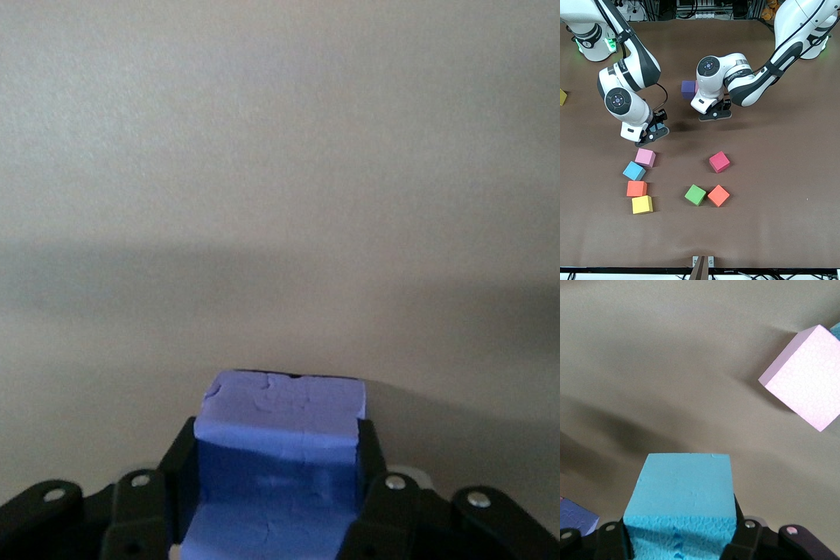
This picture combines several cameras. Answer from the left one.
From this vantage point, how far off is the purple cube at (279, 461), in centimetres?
Roughly 14.6 cm from the viewpoint.
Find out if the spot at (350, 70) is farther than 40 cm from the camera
No
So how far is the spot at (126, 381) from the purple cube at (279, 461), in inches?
I get 3.7 in.
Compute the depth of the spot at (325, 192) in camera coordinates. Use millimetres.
It's about 181 mm away.
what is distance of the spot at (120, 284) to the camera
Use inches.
Looks like 7.9 in.
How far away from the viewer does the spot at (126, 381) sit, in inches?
Estimated at 8.2 in.
